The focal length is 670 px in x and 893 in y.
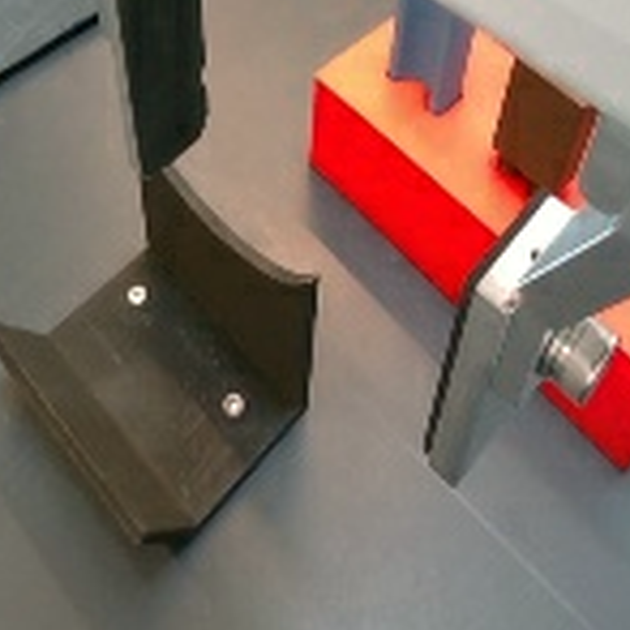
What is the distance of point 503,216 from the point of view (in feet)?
1.152

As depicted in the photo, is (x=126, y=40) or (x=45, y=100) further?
(x=45, y=100)

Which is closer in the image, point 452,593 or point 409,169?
point 452,593

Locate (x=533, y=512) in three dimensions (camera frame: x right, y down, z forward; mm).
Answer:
(105, 72, 325)

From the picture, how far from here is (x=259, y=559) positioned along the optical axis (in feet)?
0.988

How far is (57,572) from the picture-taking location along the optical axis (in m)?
0.289

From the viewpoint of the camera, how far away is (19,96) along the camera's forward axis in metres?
0.453

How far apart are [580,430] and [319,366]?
0.137 metres

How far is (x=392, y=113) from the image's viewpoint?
0.388m

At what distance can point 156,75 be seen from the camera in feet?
0.524

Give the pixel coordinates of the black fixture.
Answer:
(165, 387)

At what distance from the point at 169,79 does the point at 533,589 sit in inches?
9.41

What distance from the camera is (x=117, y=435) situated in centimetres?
31.5

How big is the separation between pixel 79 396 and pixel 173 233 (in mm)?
81

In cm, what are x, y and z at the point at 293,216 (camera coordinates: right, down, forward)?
(-1.4, -4.4, 41.4)

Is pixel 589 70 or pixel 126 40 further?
pixel 126 40

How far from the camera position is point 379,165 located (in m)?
0.391

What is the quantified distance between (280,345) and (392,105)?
13.6 centimetres
